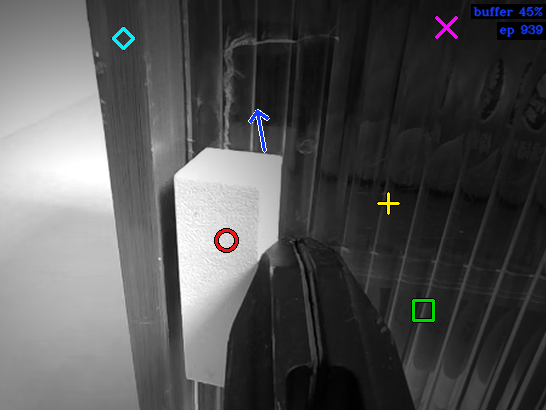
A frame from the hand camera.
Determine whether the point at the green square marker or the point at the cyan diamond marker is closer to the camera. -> The point at the cyan diamond marker
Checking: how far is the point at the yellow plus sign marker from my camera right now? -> ~11.2 centimeters
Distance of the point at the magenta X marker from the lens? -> ~10.7 centimeters
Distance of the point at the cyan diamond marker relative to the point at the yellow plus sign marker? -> ~6.6 centimeters
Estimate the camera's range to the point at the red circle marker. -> ~9.9 centimeters
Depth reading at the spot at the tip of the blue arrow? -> ~11.1 centimeters
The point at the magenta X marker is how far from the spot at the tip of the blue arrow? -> ~4.5 centimeters
